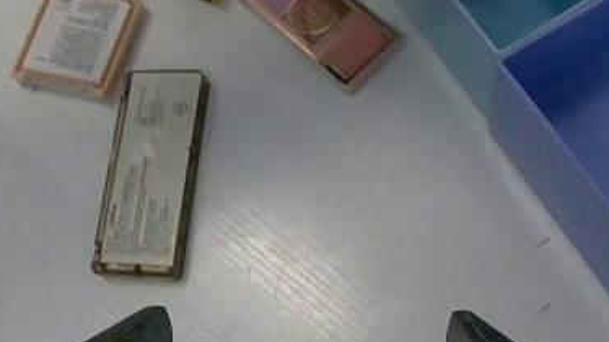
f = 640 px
Measuring the gap starting at the square pink palette near (x=80, y=39) and ending at the gripper, which direction would the ruler point, from the camera's view, left or right?
1. right
2. left
1. right
If you crop this photo a little at a time from the bottom edge, which of the pink blush palette near (x=318, y=15) or the long brown palette near (x=150, y=171) gets cut off first?
1. the pink blush palette
2. the long brown palette
2. the long brown palette
If the wrist camera were rolled a half turn about its viewing axis before the shot, which side of the square pink palette near (x=80, y=39) would the pink blush palette near (x=318, y=15) appear on, right or left?
1. right
2. left
2. left
In an unmirrored copy of the camera image, which side of the long brown palette near (x=150, y=171) would the pink blush palette near (x=318, y=15) appear on: right or left?
1. left
2. right
2. right
To push the long brown palette near (x=150, y=171) toward the gripper, which side of it should your hand go on, right or left, as seen from the camera?
1. right
2. left
2. left
